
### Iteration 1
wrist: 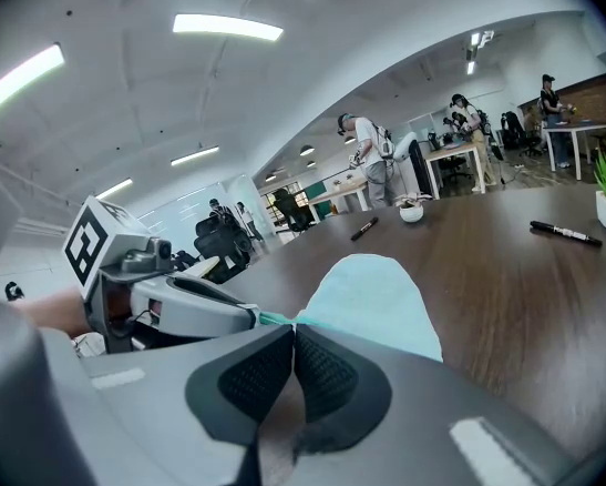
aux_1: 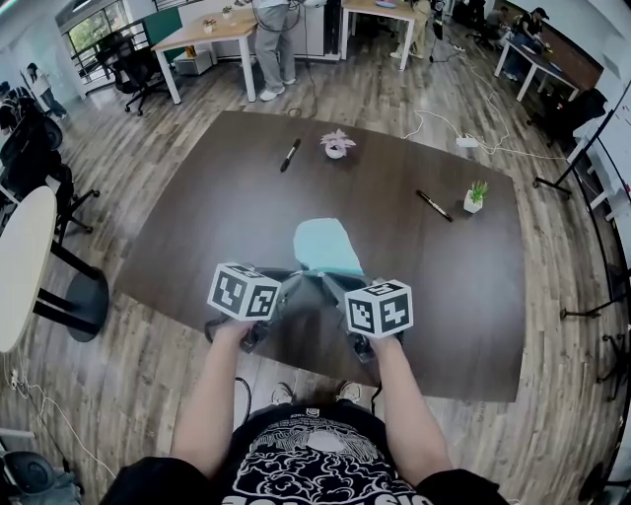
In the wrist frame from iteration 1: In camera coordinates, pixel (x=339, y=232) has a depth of 0.6 meters.

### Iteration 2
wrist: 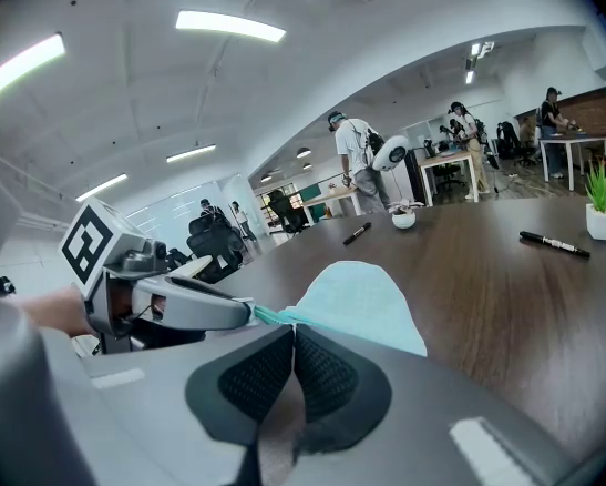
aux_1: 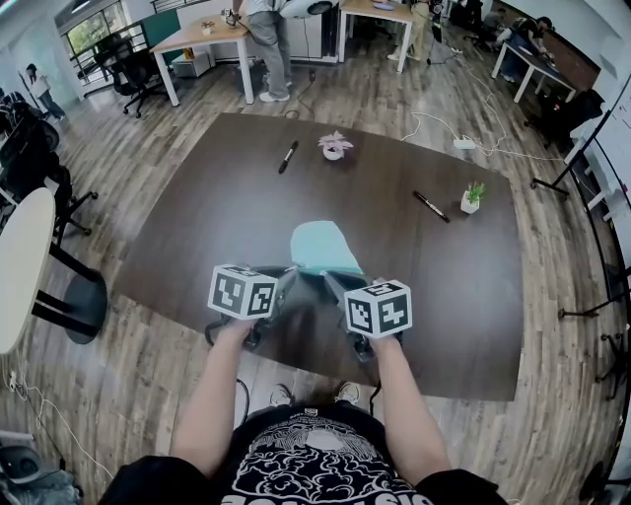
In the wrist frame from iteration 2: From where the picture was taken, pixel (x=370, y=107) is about 3.5 meters away.
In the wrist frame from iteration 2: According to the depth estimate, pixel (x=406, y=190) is 2.2 meters from the camera.
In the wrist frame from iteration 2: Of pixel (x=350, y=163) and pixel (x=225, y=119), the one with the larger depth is pixel (x=225, y=119).
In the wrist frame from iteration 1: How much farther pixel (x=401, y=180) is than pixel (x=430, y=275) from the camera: 1.9 meters.
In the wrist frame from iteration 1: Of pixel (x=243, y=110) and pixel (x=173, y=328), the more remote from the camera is pixel (x=243, y=110).
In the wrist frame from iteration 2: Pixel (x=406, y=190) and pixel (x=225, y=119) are 4.4 meters apart.
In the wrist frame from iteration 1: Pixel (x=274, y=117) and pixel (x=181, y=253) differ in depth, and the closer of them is pixel (x=274, y=117).
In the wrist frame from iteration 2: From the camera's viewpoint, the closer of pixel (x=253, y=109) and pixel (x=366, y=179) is pixel (x=366, y=179).
